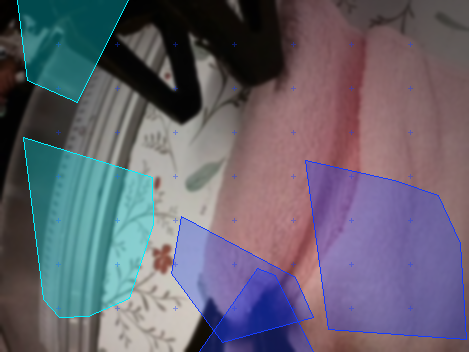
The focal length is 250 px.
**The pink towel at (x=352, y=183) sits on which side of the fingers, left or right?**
right

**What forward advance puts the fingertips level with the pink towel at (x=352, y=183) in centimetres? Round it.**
2 centimetres

